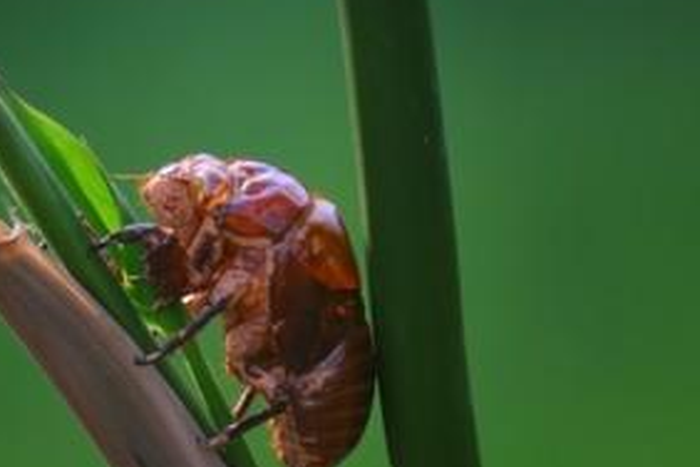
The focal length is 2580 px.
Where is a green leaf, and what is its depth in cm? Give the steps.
Position in the image: (73, 167)
Edge pixels: (18, 95), (117, 224)
Span in pixels = √((117 - 18)² + (224 - 95)²) = 163 px
Physical span ≈ 1.5 cm
Distance from the camera = focal length · physical span / span in pixels = 2580 · 1.5 / 163 = 23.7 cm
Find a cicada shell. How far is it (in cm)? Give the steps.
Position in the image: (266, 299)
Edge pixels: (194, 155), (346, 453)
Span in pixels = √((346 - 194)² + (453 - 155)²) = 335 px
Physical span ≈ 3.3 cm
Distance from the camera = focal length · physical span / span in pixels = 2580 · 3.3 / 335 = 25.4 cm
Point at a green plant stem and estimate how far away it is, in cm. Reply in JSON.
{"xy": [31, 167], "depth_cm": 21.4}
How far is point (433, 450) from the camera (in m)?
0.204
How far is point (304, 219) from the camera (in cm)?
26.0
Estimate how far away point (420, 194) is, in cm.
20.0
